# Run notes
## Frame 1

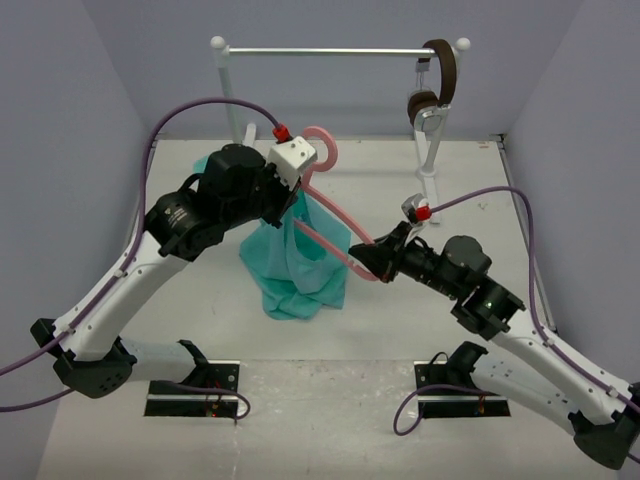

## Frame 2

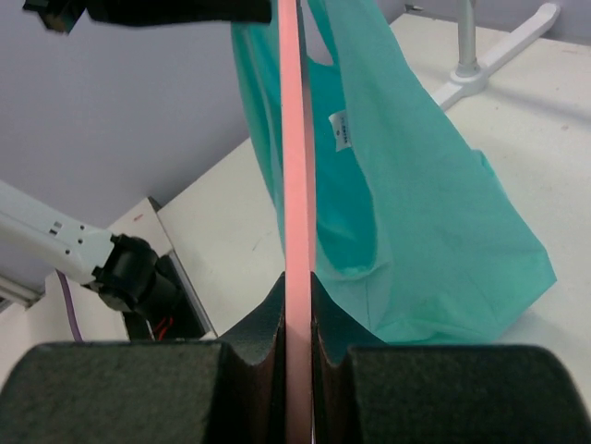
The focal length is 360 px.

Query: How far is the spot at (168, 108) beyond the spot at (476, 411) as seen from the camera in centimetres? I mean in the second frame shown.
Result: about 67.1 centimetres
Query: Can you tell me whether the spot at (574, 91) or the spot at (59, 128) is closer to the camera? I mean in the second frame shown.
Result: the spot at (574, 91)
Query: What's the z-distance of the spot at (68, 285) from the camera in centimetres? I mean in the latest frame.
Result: about 70.9 centimetres
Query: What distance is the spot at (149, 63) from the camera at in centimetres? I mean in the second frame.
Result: about 64.2 centimetres
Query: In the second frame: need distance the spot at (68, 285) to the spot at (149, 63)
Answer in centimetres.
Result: about 45.2 centimetres
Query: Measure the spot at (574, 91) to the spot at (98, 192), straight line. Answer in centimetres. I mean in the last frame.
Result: about 82.9 centimetres
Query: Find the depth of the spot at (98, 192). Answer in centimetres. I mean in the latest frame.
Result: about 71.6 centimetres
